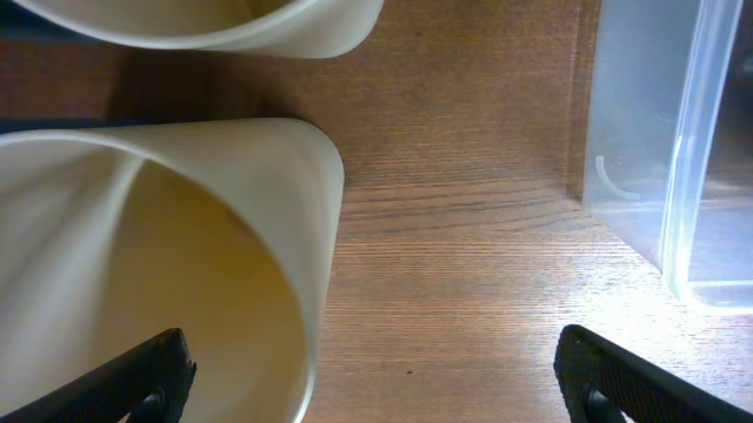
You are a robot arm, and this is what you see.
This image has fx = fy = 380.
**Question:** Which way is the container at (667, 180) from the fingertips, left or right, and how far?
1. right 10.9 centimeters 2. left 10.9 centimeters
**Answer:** 1

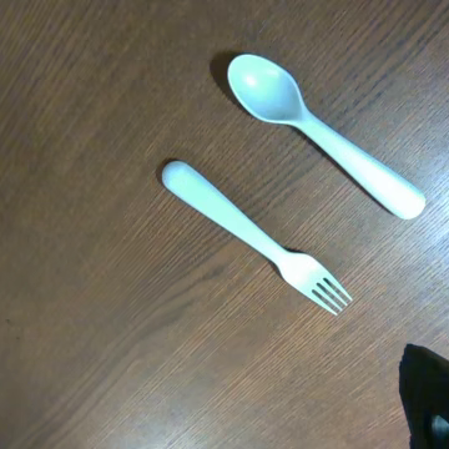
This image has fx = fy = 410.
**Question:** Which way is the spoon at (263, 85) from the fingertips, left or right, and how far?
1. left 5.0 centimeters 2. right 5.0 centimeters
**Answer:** 2

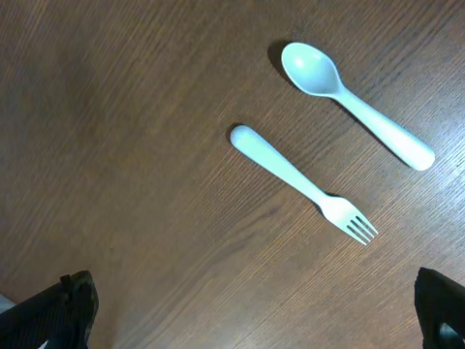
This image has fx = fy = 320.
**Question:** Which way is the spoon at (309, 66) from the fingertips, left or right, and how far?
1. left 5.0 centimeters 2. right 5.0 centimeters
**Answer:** 2

